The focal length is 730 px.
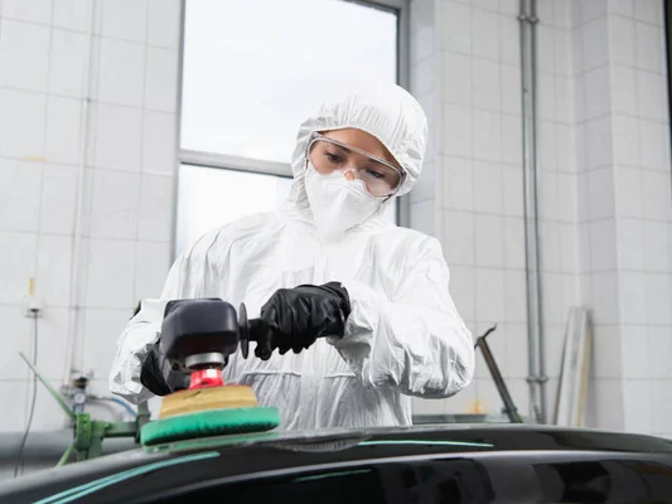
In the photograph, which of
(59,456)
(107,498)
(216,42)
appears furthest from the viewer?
(216,42)

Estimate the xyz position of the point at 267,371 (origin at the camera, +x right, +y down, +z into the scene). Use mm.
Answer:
(-105, 184, 1132)

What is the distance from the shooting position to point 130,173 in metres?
2.49

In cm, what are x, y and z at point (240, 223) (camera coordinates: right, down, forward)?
(-16, -5, 127)

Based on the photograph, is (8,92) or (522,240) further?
(522,240)

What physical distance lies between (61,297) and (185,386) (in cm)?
165

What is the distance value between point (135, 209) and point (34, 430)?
0.77 metres

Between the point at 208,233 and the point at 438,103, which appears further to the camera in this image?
the point at 438,103

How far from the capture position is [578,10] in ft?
11.3

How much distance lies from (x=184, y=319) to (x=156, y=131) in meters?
2.09

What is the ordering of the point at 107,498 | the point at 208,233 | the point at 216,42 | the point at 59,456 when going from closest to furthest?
the point at 107,498 → the point at 208,233 → the point at 59,456 → the point at 216,42

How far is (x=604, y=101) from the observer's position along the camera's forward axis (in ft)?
10.7

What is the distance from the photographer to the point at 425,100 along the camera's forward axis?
3.16 m

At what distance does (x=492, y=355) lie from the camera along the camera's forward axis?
285 cm

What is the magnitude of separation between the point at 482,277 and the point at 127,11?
173 centimetres

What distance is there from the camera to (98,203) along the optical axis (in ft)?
7.98

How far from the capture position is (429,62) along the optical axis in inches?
124

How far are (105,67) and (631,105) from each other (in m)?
2.24

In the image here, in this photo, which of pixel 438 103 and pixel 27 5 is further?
pixel 438 103

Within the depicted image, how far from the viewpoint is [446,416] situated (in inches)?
110

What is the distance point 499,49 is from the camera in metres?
3.30

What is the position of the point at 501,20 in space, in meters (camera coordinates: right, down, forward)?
(0.75, -1.05, 3.31)

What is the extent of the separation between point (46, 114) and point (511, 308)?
1.99 metres
